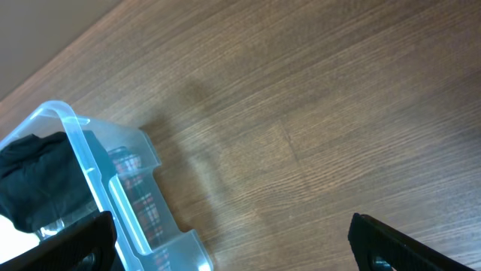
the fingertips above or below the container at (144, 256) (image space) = Above.
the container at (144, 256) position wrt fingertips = Left 8.9 cm; down 12.9 cm; forward 8.8 cm.
